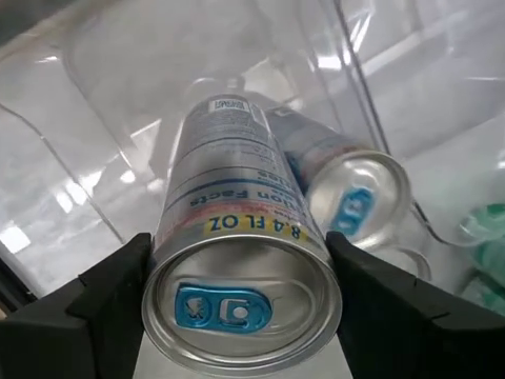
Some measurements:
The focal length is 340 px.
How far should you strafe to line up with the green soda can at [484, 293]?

right: 0.265 metres

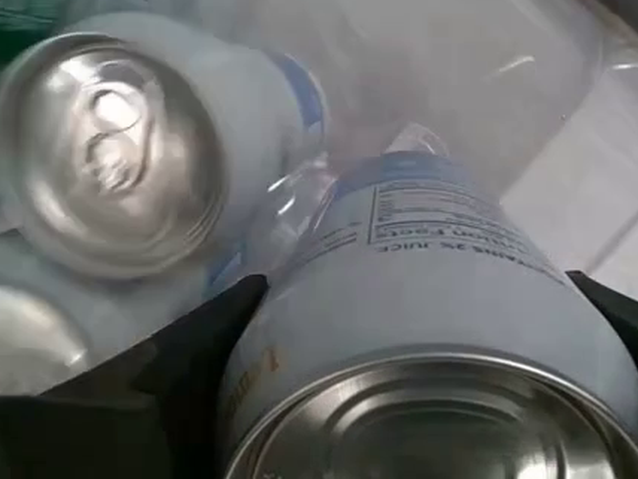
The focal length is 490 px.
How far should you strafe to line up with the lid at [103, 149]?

left: 0.076 metres

